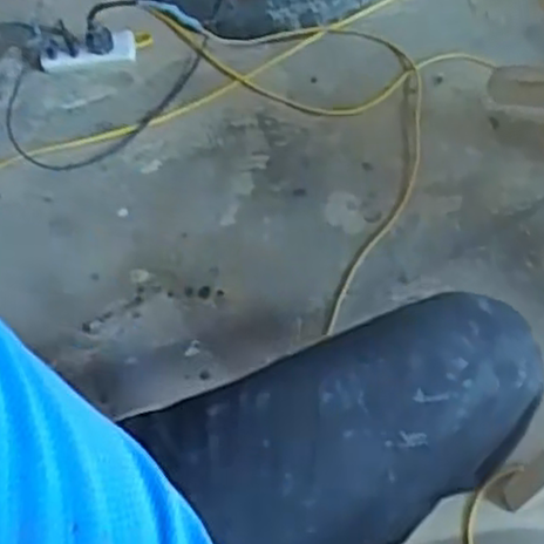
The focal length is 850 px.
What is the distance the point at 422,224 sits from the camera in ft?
3.993

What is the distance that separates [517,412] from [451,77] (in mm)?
878

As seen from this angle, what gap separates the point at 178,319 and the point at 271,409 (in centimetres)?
62.2

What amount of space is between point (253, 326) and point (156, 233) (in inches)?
8.50

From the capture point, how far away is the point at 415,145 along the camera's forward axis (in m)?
1.270

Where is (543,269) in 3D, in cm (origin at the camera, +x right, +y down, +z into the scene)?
(37.8, -0.4, 116.4)

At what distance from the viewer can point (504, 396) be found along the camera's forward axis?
1.802 ft

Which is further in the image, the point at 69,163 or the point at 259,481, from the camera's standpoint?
the point at 69,163

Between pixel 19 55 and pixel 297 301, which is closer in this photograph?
pixel 297 301

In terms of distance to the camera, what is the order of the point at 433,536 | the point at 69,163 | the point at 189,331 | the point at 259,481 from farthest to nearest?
1. the point at 69,163
2. the point at 189,331
3. the point at 433,536
4. the point at 259,481

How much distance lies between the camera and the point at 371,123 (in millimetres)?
1292

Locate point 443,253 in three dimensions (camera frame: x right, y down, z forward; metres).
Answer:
(0.246, -0.026, 1.207)

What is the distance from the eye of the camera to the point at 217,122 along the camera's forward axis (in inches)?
51.11

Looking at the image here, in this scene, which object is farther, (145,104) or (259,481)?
(145,104)

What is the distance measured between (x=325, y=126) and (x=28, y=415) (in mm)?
1064

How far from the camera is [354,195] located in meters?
1.226

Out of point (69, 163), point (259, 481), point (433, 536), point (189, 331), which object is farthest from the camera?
point (69, 163)

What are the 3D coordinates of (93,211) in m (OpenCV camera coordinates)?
(-0.252, -0.087, 1.234)

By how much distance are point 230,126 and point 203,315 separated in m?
0.316

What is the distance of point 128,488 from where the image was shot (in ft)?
0.875

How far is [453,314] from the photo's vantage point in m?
0.585

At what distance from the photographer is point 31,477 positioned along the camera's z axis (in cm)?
23.9

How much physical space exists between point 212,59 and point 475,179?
46.1 cm
